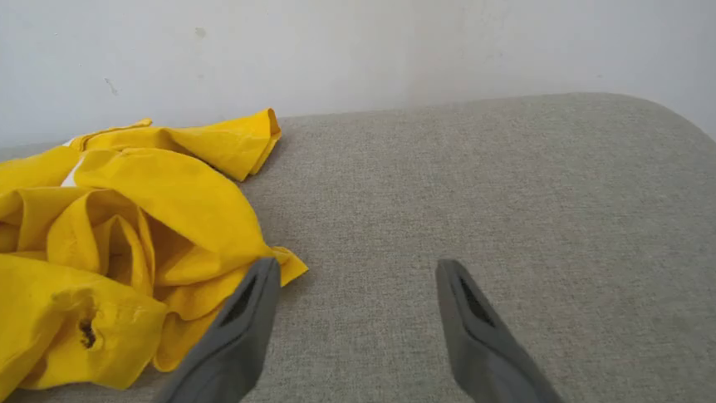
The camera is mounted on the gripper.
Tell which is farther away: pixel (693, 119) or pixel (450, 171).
pixel (693, 119)
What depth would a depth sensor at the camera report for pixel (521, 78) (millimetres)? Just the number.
464
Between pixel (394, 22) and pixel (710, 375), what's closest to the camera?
pixel (710, 375)
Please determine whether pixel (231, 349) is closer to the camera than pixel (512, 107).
yes
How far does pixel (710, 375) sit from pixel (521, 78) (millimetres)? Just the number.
367
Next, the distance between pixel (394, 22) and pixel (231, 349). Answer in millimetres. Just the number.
409
